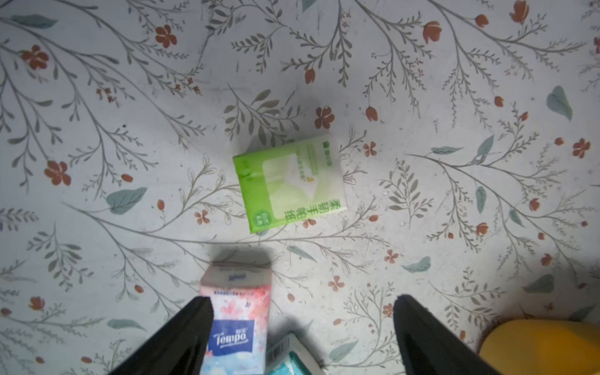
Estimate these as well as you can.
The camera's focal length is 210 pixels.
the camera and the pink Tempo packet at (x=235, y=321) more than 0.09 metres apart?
Yes
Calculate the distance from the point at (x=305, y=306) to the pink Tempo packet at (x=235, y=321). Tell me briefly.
Close to 0.064 metres.
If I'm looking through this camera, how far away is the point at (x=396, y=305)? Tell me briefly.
I'd estimate 0.095 metres.
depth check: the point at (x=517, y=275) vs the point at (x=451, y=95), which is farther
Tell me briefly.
The point at (x=517, y=275), it's more distant.
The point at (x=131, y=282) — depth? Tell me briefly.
The camera is 0.176 metres from the point at (x=131, y=282).
